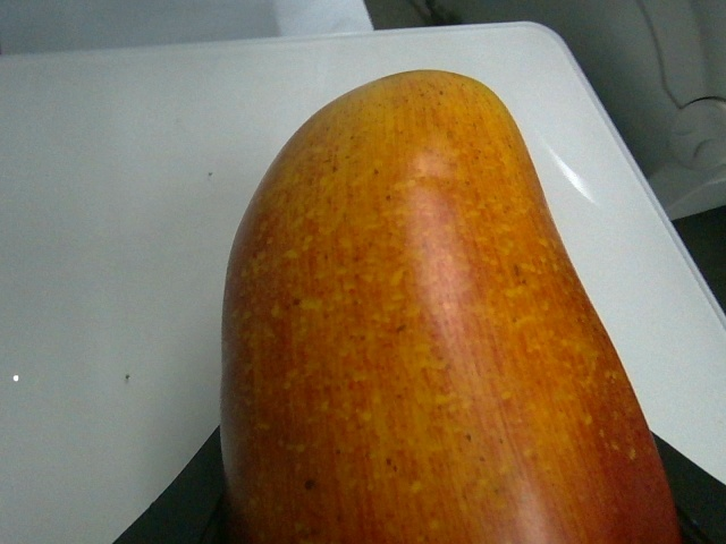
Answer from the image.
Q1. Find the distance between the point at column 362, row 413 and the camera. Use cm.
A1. 5.2 cm

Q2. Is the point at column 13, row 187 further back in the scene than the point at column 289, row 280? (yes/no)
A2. Yes

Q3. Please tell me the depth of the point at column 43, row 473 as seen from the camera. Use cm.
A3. 11.5 cm

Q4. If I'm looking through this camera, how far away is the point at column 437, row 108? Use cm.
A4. 6.8 cm

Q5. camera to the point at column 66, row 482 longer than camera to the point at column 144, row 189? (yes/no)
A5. No

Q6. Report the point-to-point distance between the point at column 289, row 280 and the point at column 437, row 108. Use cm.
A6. 3.4 cm

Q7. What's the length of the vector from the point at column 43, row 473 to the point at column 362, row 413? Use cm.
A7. 11.0 cm

